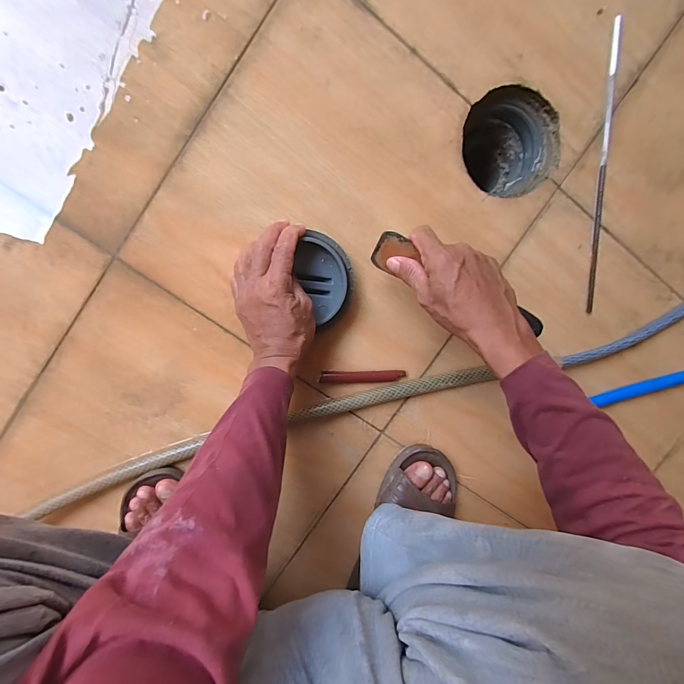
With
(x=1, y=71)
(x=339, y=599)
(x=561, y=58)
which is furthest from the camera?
(x=561, y=58)

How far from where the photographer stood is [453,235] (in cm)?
46.3

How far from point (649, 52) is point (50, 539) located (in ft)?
2.763

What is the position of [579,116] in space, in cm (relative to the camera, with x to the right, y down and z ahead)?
(29.5, -27.8, 46.3)

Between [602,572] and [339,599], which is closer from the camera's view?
[602,572]

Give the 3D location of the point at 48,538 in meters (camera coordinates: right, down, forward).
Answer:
(-0.244, 0.164, 0.273)

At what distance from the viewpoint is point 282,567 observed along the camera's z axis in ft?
1.559

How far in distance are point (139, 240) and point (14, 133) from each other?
16.1 centimetres

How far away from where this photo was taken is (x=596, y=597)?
0.414ft

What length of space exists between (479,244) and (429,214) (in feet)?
0.263

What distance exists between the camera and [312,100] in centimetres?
42.6

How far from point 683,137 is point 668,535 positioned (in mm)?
519

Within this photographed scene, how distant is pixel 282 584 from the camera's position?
0.473 meters

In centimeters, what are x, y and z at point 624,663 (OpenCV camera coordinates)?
(8.8, 10.1, 10.6)

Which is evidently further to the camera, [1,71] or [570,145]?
[570,145]

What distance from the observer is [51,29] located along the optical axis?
38.3 cm

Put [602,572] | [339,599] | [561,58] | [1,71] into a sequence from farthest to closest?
1. [561,58]
2. [1,71]
3. [339,599]
4. [602,572]

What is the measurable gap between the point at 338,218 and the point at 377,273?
82 millimetres

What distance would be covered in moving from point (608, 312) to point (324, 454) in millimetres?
440

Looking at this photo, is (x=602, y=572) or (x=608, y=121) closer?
(x=602, y=572)

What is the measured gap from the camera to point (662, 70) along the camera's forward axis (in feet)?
1.568

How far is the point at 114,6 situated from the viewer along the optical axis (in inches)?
15.44

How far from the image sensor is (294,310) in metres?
0.368
